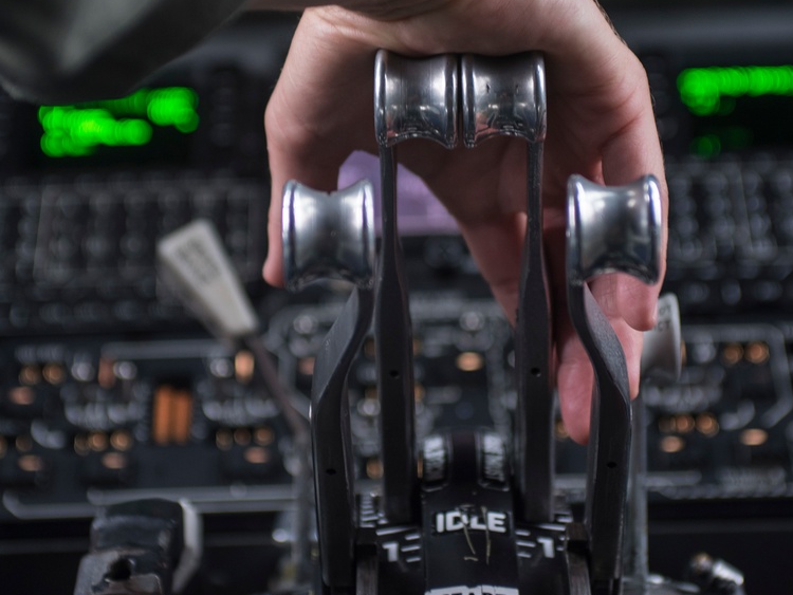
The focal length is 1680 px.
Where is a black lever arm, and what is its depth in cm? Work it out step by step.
Position in the image: (524, 119)
Edge pixels: (505, 56), (543, 519)
Span in pixels = sqrt((543 - 505)^2 + (519 - 56)^2) = 465 px
Physical span: about 13.3 cm
Depth = focal length * physical span / span in pixels = 1680 * 13.3 / 465 = 48.1 cm
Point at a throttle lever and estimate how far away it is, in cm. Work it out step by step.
Position in the image: (398, 123)
Edge pixels: (391, 519), (413, 59)
Span in pixels = sqrt((413 - 391)^2 + (519 - 59)^2) = 461 px
Physical span: about 13.0 cm
Depth = focal length * physical span / span in pixels = 1680 * 13.0 / 461 = 47.4 cm
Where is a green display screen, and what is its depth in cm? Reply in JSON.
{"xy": [766, 109], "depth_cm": 93.0}
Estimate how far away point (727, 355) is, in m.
0.83
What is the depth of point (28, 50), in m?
0.38
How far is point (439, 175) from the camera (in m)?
0.56
